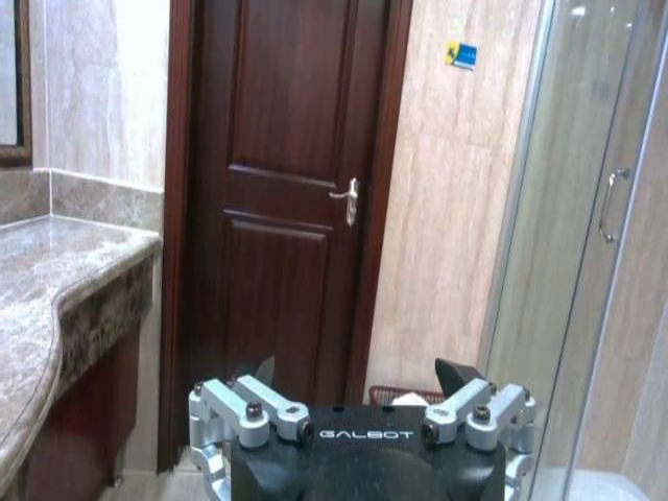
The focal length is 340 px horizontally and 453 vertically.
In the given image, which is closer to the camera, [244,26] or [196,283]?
[244,26]

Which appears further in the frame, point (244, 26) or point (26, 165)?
point (244, 26)

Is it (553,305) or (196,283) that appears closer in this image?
(553,305)

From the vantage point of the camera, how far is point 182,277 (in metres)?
1.255

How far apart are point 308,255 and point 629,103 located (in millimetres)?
1095

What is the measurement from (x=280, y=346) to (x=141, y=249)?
614 millimetres

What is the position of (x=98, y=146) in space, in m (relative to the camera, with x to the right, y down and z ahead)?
(-0.829, -0.277, 1.153)

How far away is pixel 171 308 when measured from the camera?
1.244 meters

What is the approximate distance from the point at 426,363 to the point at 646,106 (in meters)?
0.950

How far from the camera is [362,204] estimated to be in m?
1.389

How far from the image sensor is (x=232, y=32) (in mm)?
1248

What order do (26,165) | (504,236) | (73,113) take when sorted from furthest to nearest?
1. (504,236)
2. (73,113)
3. (26,165)

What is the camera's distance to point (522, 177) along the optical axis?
4.403 ft

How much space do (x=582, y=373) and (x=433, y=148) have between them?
2.463 feet

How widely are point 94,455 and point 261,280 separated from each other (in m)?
0.686

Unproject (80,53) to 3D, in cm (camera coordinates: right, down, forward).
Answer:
(-85.8, -49.8, 111.0)

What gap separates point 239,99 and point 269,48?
0.607ft

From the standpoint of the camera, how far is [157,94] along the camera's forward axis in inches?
45.58

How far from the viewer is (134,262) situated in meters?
1.008

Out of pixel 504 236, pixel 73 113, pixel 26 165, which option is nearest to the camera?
pixel 26 165

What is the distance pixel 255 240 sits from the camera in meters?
1.362

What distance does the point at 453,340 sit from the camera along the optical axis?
143.2 cm

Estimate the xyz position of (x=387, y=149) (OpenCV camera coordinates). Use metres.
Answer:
(0.183, -0.293, 1.267)
